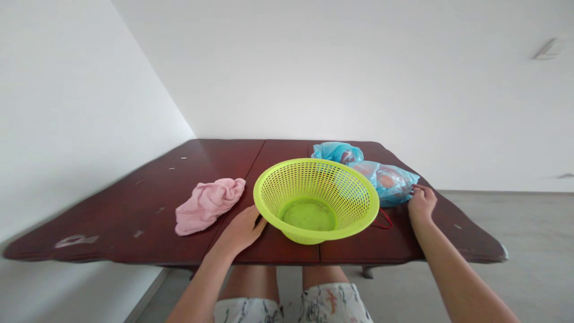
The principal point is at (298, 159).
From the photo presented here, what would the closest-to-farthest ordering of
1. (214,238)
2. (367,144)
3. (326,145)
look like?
(214,238) → (326,145) → (367,144)

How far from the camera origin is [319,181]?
1.459 ft

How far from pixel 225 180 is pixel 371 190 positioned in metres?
0.480

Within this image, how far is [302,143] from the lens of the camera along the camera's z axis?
940 mm

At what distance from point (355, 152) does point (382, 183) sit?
216 millimetres

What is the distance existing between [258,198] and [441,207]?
0.657 meters

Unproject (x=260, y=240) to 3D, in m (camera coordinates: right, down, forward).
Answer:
(-0.110, 0.309, 0.400)

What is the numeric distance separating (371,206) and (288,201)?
0.284 m

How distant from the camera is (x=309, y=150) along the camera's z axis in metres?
0.856

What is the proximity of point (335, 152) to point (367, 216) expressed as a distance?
440mm

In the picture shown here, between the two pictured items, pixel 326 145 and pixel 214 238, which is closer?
pixel 214 238

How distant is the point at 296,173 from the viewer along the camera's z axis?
1.385 feet

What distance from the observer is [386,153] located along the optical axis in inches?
34.68

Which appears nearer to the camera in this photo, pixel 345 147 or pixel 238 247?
pixel 238 247

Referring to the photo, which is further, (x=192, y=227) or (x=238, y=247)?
(x=192, y=227)

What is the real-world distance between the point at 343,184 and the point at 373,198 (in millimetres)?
116

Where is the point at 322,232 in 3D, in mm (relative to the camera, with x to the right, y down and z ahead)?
(36, 153, 217)

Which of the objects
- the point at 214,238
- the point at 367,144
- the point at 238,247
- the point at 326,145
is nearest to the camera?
the point at 238,247

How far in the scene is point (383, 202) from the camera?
0.497m

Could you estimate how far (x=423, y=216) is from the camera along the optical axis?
403mm

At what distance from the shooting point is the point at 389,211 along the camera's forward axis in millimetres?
554

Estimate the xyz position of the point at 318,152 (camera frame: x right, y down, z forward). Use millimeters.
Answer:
(87, -39, 616)

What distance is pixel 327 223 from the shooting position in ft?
1.401
